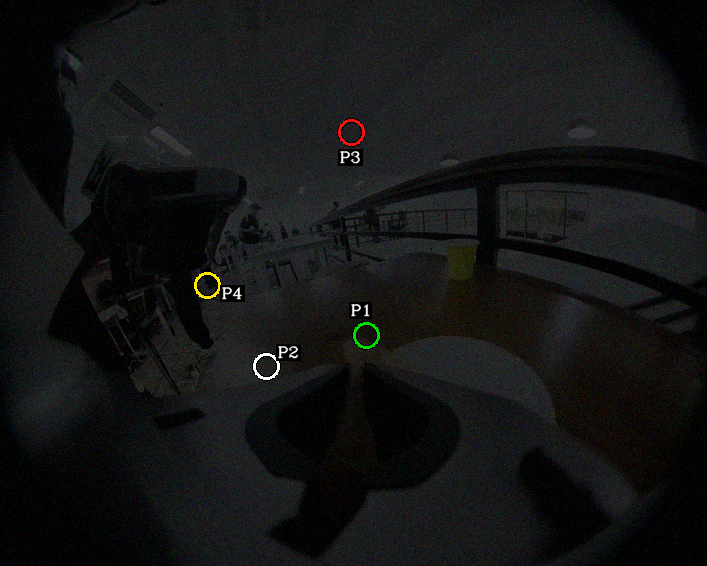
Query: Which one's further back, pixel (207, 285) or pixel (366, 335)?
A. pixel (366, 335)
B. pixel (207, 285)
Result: B
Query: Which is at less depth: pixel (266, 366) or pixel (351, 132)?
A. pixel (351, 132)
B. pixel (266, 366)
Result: B
